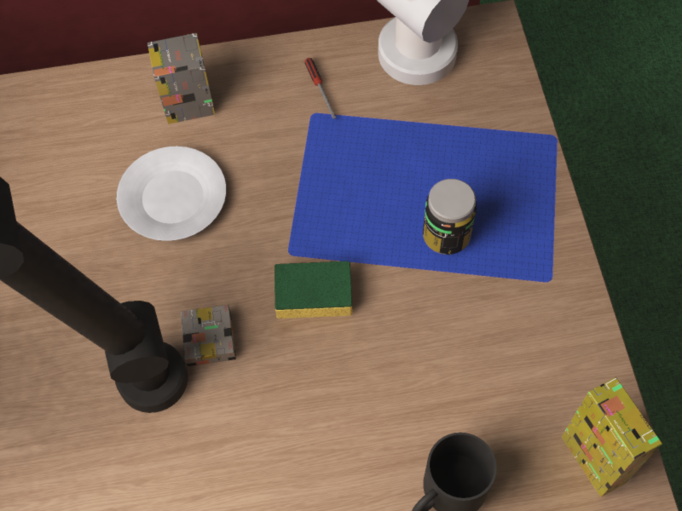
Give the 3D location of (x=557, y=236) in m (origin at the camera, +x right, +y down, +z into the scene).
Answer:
(0.318, -0.028, 1.477)

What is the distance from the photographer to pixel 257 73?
1623 mm

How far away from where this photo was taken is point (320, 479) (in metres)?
1.320

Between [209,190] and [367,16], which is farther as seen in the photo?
[367,16]

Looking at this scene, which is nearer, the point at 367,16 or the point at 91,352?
the point at 91,352

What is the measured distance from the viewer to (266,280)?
1.454 metres

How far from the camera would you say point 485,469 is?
51.06 inches

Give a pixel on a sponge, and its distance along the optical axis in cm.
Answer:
(313, 289), 140.5 cm

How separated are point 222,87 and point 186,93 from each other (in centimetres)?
10.2

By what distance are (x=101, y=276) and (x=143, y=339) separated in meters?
0.267

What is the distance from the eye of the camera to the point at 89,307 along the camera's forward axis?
110.4 cm

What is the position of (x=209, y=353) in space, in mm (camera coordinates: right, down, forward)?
(-180, 135, 1374)

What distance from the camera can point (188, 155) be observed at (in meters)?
1.537

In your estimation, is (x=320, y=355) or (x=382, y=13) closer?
(x=320, y=355)

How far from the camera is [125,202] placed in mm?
1502

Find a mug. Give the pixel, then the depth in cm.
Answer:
(458,474), 131.5 cm

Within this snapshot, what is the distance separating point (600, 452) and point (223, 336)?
52.0cm

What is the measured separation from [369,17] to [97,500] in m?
1.080

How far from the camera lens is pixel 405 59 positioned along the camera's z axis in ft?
5.206
